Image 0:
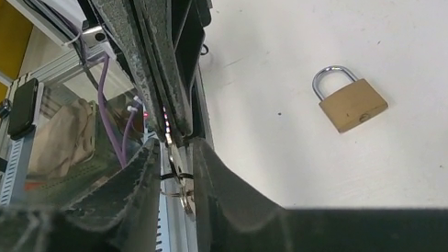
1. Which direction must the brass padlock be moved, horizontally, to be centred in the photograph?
Left.
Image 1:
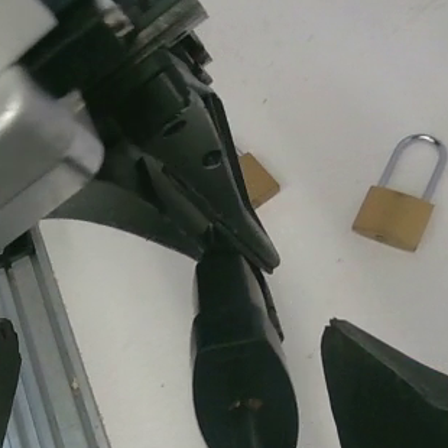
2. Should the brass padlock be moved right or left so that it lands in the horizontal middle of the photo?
Left.
